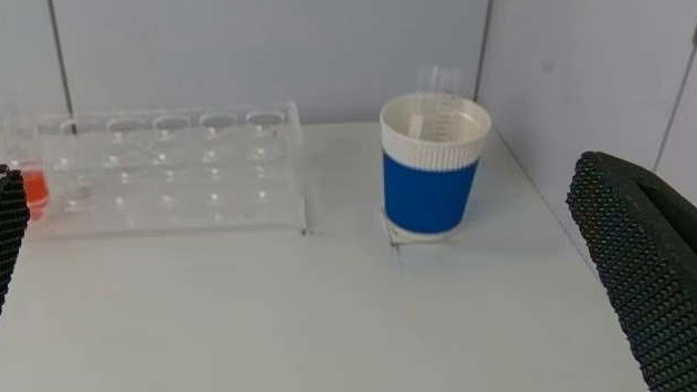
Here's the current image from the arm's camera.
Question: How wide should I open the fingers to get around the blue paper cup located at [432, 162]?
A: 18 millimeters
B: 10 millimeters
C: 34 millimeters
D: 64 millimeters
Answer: D

